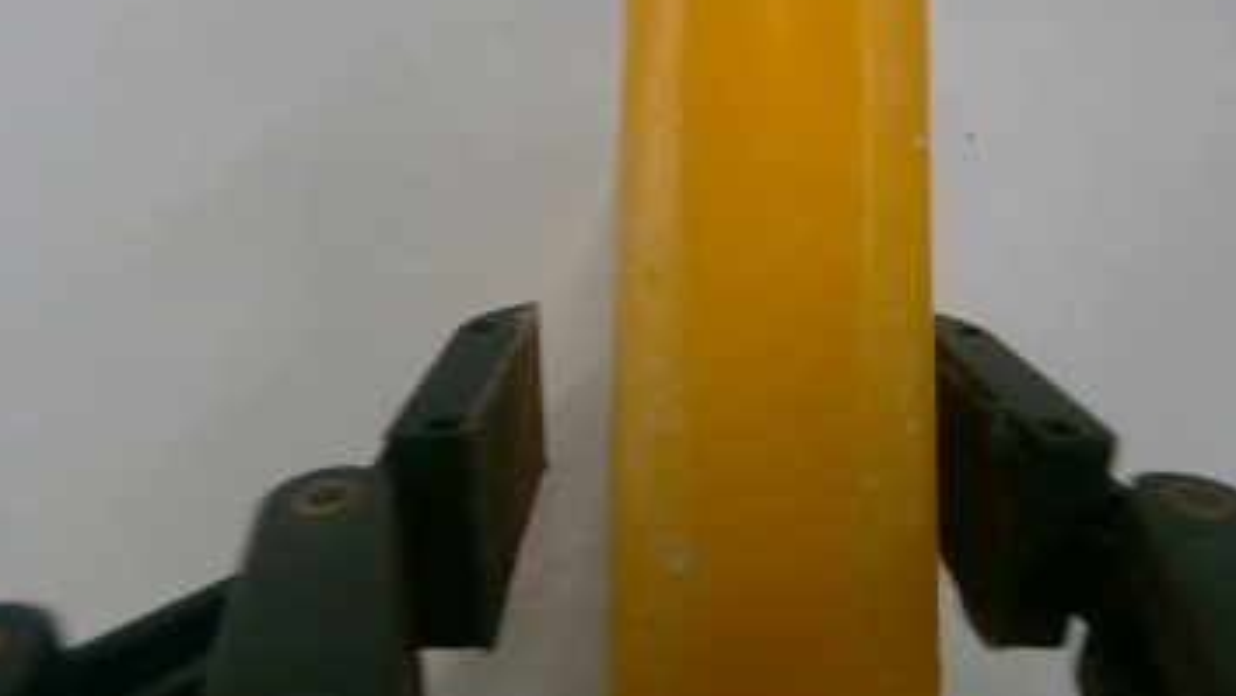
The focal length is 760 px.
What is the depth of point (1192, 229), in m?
0.144
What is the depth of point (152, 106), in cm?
13.1
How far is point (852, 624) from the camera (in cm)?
7.0
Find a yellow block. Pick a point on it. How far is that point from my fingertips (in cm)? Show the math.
Where the fingertips would meet: at (702, 352), depth ≈ 10.8 cm
Yellow block: at (775, 459), depth ≈ 7.1 cm
Forward = object depth - fingertip depth = 7.1 - 10.8 = -3.7 cm
Right of the fingertips ≈ 0.5 cm
Down from the fingertips ≈ 1.2 cm
Total distance = sqrt(forward^2 + right^2 + down^2) = sqrt((-3.7)^2 + 0.5^2 + 1.2^2) = 3.9 cm
